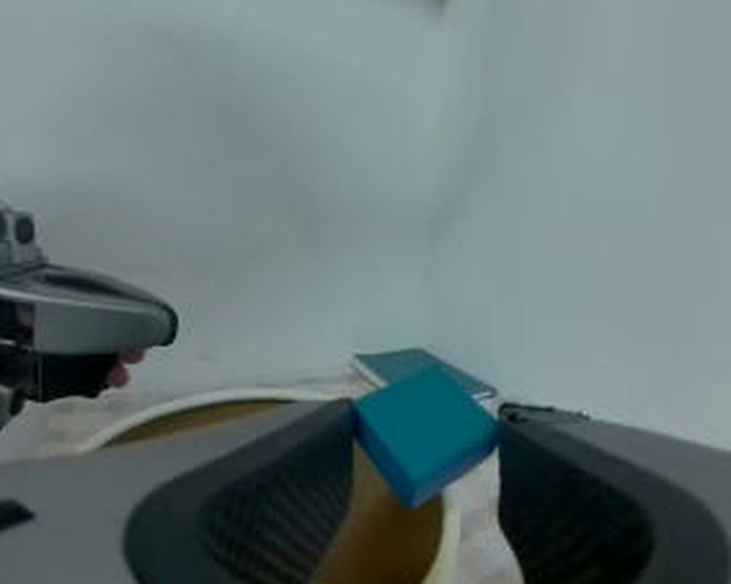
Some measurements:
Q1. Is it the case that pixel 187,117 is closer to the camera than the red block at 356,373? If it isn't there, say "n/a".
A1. n/a

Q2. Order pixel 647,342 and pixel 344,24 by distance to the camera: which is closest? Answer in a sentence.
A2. Pixel 647,342 is closest.

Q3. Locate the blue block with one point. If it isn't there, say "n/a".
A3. 422,430

